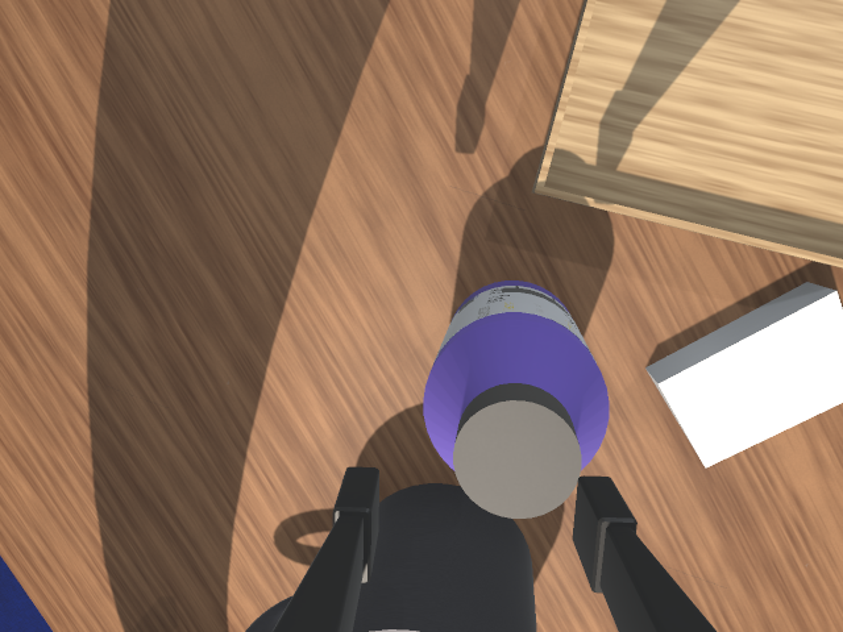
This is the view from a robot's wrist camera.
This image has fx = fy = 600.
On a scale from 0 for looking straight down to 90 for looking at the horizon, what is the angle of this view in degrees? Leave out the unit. 14
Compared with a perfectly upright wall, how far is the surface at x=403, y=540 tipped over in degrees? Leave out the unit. 0
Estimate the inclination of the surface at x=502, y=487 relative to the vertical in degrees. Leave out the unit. 90
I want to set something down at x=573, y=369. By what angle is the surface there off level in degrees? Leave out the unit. 58
